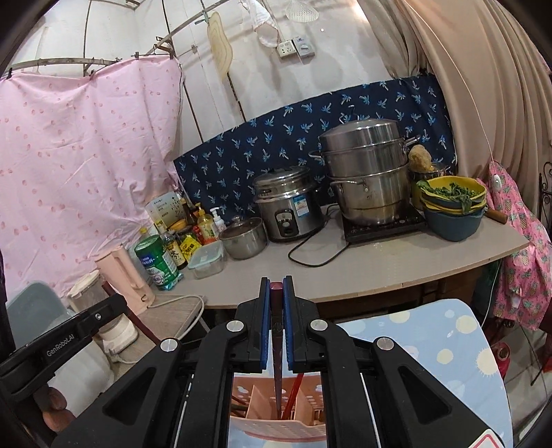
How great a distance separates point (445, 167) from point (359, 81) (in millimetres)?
586

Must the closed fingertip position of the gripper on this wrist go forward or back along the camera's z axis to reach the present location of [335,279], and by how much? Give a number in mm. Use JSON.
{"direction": "forward", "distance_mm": 418}

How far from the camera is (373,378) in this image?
5.5cm

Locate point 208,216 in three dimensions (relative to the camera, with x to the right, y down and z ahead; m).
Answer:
(-0.339, -0.074, 1.013)

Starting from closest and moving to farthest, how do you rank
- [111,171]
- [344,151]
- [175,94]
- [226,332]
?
[226,332]
[344,151]
[111,171]
[175,94]

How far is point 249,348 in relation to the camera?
0.220 ft

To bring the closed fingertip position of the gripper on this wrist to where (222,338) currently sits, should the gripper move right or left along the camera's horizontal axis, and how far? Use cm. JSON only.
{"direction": "left", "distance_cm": 2.0}

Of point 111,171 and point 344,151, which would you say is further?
point 111,171

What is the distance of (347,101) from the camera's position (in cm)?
77.2

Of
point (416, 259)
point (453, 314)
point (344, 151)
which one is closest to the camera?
point (453, 314)

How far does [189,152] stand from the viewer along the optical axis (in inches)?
40.98

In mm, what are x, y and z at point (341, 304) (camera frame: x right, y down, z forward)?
(176, 203, 552)

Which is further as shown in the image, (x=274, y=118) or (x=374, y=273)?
(x=274, y=118)

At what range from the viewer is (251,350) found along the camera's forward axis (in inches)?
2.60

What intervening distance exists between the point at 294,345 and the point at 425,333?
1.369 feet

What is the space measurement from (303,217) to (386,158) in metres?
0.365

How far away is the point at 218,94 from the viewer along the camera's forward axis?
97.2 cm

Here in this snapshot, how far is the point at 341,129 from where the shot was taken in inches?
21.84

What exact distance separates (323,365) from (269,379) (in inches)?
9.03

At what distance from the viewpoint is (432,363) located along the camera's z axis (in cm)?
25.1

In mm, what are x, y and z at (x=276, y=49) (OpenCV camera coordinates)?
(-7, -941, 807)

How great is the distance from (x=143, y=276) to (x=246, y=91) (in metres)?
1.020

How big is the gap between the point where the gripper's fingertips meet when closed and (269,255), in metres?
0.662

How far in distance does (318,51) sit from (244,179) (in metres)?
0.795

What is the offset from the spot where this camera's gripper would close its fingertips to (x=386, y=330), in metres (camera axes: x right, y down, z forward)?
(0.228, 0.171, 0.242)

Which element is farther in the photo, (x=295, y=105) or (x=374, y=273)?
(x=295, y=105)

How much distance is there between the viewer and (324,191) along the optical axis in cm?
99.6
